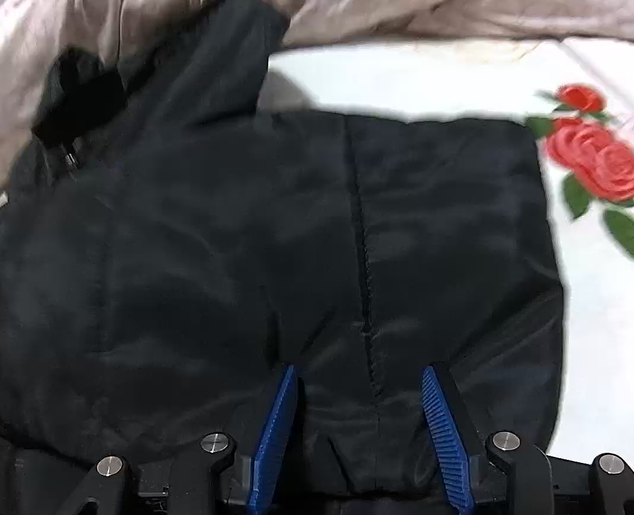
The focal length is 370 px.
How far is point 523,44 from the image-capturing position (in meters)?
0.317

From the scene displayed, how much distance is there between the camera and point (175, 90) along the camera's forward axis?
0.212 meters

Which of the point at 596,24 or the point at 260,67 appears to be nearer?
the point at 260,67

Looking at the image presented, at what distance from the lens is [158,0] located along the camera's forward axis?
0.325 metres

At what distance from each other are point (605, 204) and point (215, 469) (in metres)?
0.246

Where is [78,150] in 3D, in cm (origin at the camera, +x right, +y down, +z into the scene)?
(-18.0, -8.2, 22.2)

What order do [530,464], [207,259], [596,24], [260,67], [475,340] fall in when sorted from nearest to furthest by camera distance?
[530,464], [475,340], [207,259], [260,67], [596,24]

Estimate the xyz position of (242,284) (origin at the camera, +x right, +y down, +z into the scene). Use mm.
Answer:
(-28, 10, 136)

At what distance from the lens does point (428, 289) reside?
125 mm

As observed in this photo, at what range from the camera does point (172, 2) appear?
0.327 metres

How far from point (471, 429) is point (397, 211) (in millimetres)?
96

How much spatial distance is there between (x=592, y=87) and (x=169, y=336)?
0.385m

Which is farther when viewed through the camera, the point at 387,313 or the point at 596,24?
the point at 596,24

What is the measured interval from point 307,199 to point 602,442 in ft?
0.566

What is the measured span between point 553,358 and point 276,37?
0.255m

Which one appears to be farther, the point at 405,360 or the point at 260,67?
the point at 260,67

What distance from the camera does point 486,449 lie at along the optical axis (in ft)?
0.215

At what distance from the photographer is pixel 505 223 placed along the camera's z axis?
0.439 ft

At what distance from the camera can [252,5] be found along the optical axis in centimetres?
22.1

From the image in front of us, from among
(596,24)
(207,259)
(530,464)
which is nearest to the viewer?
(530,464)

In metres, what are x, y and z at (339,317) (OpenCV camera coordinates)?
(0.008, 0.021, 0.129)

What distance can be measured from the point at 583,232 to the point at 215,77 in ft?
0.808

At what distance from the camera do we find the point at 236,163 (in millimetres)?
181
